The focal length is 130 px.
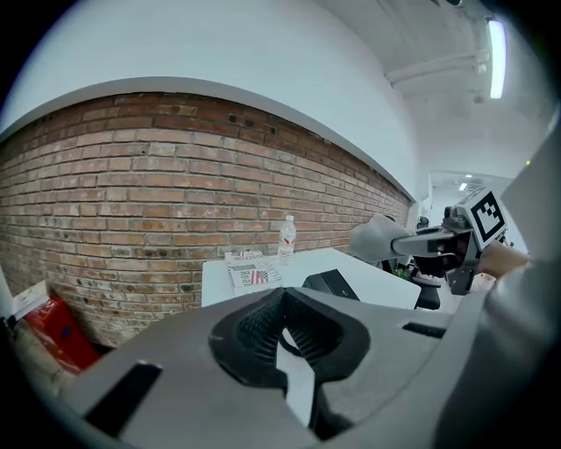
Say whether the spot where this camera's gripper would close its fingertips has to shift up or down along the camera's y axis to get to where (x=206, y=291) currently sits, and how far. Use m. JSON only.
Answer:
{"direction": "down", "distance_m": 0.158}

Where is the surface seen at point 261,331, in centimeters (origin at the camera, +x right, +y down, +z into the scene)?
(-1.3, 7.0, 7.2)

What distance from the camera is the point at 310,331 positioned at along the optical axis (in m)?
0.073

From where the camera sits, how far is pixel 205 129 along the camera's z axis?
16.83 inches

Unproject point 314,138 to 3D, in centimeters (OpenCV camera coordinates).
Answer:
(19.0, -49.6, 68.0)

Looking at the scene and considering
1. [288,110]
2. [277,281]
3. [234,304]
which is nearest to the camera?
[234,304]

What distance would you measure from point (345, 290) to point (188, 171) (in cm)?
67.6

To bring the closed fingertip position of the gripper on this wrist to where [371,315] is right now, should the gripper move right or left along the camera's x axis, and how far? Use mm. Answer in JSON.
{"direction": "right", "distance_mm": 42}

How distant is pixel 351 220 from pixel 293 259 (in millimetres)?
635

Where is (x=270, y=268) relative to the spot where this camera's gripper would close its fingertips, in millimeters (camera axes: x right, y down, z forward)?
(-49, 117, 372)

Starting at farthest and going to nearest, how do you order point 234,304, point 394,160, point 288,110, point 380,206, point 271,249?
point 380,206 → point 394,160 → point 271,249 → point 288,110 → point 234,304

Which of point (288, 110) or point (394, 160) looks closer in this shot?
point (288, 110)

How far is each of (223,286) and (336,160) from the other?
0.927m

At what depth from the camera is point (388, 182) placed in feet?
4.200

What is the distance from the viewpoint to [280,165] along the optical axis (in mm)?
621

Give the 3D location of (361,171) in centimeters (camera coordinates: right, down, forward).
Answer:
(66.1, -43.1, 95.7)

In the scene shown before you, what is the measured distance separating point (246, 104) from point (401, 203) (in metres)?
2.454

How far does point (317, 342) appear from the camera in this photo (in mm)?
66

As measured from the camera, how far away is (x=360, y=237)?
0.225 metres

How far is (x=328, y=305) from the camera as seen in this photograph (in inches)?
2.94

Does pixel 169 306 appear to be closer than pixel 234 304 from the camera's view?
No

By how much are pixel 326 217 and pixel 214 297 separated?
0.751 metres

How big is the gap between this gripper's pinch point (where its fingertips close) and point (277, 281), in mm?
342

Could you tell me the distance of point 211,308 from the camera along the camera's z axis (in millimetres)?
71

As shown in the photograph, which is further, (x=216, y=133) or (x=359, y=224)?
(x=359, y=224)

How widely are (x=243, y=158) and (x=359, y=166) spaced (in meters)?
0.912

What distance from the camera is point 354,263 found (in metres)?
0.673
